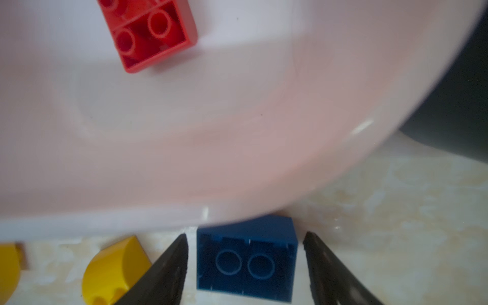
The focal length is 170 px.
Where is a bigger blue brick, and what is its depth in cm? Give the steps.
Position in the image: (246, 253)
Edge pixels: (197, 249), (295, 260)
Apparent size = √((295 - 197)² + (260 - 249)²) = 99 px
Real size ≈ 4.7 cm
Distance from the camera = focal length · real size / apparent size = 170 · 4.7 / 99 = 8.1 cm
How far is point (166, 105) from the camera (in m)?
0.093
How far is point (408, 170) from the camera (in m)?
0.090
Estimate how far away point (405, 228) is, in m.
0.095
